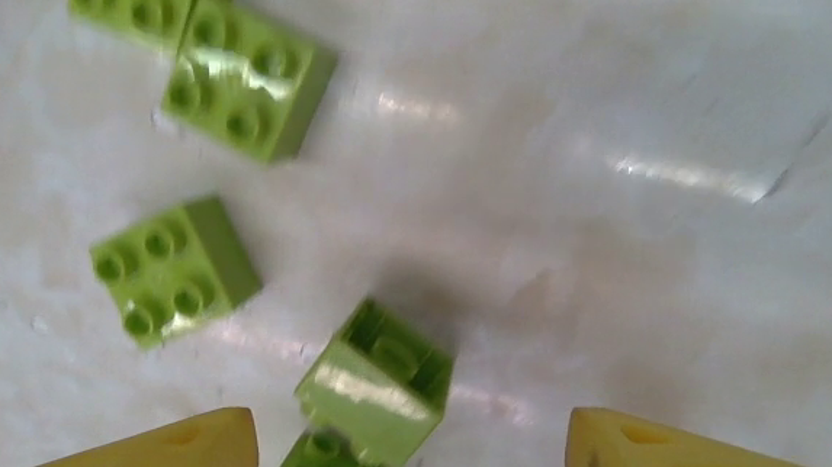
> Is a small leftward camera yaw a good way to centre the lime brick at pixel 251,77?
Yes.
> If this image were displayed normally, would the lime brick at pixel 251,77 show up on the left or right half?
Left.
> Turn the image a quarter turn counterclockwise. Which of the lime brick at pixel 251,77 or the lime green lego at pixel 177,271 would then be further right?
The lime green lego.
